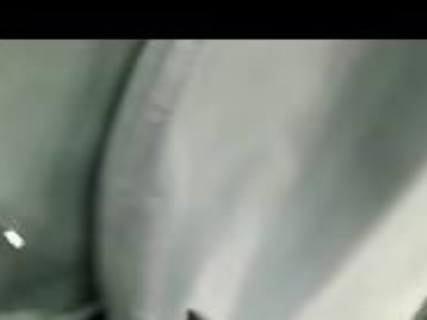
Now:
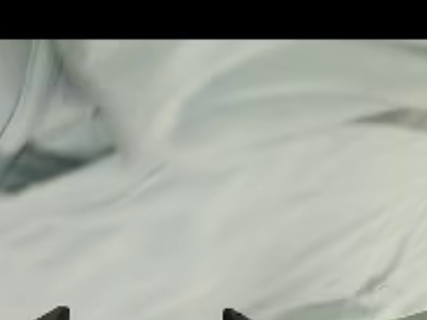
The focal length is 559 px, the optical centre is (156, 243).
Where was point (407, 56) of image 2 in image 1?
out of view
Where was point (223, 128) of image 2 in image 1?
[313, 133]
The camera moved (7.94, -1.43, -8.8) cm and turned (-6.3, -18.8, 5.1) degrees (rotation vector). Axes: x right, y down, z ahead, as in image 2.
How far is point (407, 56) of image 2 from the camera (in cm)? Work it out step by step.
Match in image 1: out of view, so can't triangulate
Depth by eye ~ 27.7 cm
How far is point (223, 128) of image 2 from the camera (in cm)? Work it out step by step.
Match in image 1: (313, 133)
Lens distortion: small
Without the rotation = (313, 133) rotated by (6.3, 18.8, -5.1) degrees = (533, 17)
Parallax in x = 533 - 223 = 310 px
Pixels from centre = 533 - 156 = 377 px
Depth = (focal length * move right - pixels from centre * move ahead) / parallax = (559 * 7.94 - 377 * (-8.8)) / 310 = (4438.46 - (-3317.6)) / 310 = 7756.06 / 310 = 25.0 cm
